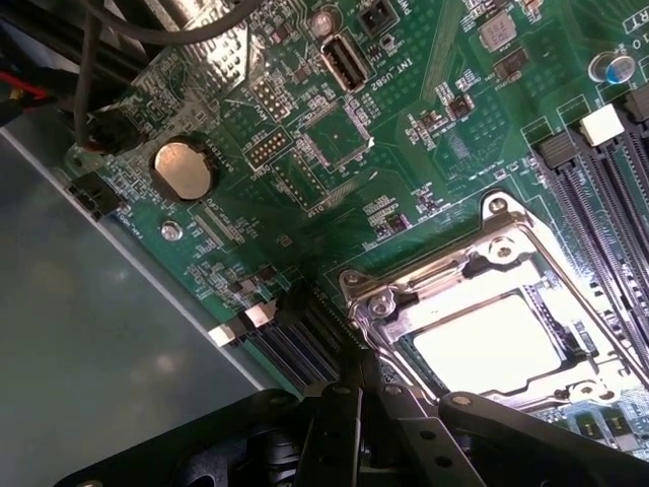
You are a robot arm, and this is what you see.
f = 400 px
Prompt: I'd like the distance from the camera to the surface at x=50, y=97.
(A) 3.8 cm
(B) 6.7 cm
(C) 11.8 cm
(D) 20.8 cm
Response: C

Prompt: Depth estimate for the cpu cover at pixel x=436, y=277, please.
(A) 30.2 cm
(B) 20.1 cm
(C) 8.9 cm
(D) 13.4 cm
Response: D

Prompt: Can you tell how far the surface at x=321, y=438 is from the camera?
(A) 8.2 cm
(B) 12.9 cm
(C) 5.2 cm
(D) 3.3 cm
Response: A

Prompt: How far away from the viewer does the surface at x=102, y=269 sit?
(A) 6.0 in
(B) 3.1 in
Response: A

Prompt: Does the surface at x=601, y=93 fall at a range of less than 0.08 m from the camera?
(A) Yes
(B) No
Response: B

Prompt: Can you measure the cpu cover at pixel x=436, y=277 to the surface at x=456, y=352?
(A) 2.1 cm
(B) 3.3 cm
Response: B

